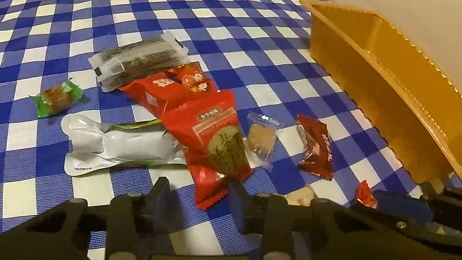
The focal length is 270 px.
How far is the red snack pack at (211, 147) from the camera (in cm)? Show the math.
Actual size ≈ 3.7 cm
Edge pixels: (185, 158), (242, 136)
Apparent size = sqrt((242 - 185)^2 + (158 - 136)^2) = 61 px
Depth = focal length * actual size / apparent size = 270 * 3.7 / 61 = 16.4 cm
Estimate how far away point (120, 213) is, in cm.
8.4
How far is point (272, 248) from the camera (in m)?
0.064
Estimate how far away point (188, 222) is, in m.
0.156
